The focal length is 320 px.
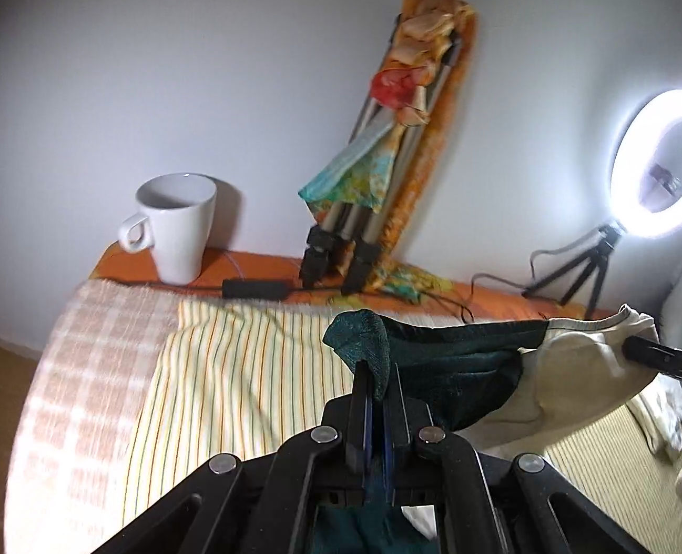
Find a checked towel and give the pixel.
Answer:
(82, 368)

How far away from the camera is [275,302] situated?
1.093ft

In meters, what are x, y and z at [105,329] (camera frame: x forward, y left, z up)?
(0.246, 0.227, -0.047)

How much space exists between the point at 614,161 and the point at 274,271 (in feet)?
1.544

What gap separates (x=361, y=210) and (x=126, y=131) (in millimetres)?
277

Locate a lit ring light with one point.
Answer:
(665, 163)

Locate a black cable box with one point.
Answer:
[255,288]

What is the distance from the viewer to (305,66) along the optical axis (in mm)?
262

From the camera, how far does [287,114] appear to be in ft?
0.962

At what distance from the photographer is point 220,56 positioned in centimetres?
24.2

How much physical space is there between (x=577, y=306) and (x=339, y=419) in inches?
27.26

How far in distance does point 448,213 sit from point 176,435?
38.4 cm

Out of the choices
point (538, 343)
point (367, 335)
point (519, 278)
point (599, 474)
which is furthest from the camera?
point (519, 278)

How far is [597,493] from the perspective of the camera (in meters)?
0.210

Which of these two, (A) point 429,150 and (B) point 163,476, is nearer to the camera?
(B) point 163,476

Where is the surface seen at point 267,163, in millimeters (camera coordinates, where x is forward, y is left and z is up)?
(325, 80, 121)

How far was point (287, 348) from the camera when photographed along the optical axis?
0.954ft

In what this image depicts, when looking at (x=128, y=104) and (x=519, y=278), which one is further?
(x=519, y=278)

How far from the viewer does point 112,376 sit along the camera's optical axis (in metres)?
0.216

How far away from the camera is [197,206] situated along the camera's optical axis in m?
0.269

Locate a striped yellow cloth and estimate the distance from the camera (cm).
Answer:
[240, 384], 24.5 cm

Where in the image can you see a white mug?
[176, 226]

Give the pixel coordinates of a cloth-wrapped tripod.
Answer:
(366, 215)
